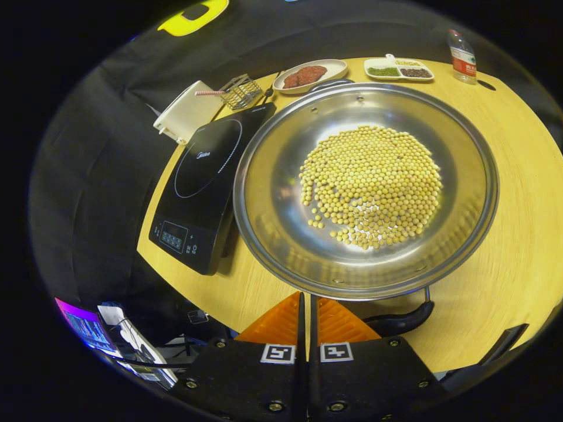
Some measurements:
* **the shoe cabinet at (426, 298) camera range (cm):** Not found
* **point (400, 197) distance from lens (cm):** 17
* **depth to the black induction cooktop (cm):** 32
